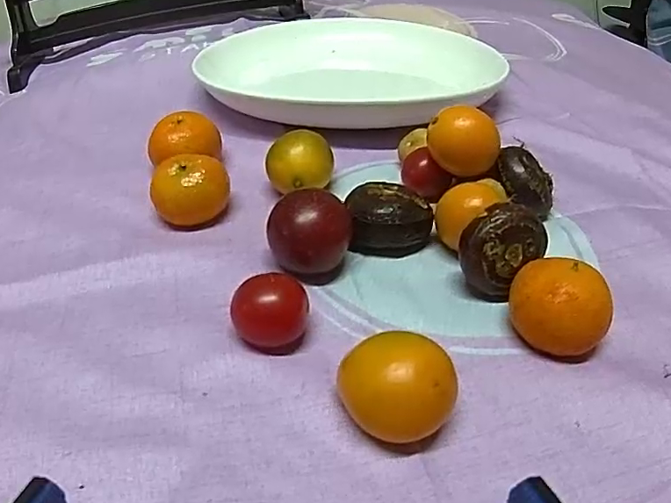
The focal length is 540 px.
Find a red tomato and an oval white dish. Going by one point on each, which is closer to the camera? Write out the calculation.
Red tomato: pixel (269, 312), depth: about 20.4 cm
Oval white dish: pixel (350, 70), depth: about 44.2 cm
Comparison: 20.4 < 44.2
Closer to the camera: red tomato
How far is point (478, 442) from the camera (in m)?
0.18
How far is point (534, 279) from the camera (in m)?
0.19
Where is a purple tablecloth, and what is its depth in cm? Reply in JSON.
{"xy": [109, 437], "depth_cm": 18.9}
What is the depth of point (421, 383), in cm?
16.3
